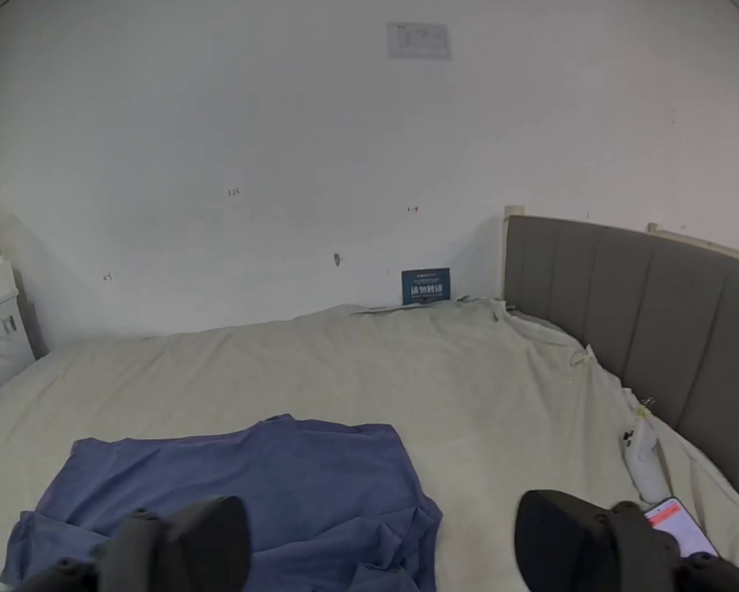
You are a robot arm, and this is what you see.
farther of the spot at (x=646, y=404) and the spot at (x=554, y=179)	the spot at (x=554, y=179)
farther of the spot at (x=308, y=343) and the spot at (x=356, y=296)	the spot at (x=356, y=296)
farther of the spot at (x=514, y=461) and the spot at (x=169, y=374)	the spot at (x=169, y=374)
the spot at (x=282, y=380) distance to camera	64.9 centimeters
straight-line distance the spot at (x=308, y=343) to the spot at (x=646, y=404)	77.2 centimeters
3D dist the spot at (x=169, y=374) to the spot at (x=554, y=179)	143.4 centimeters
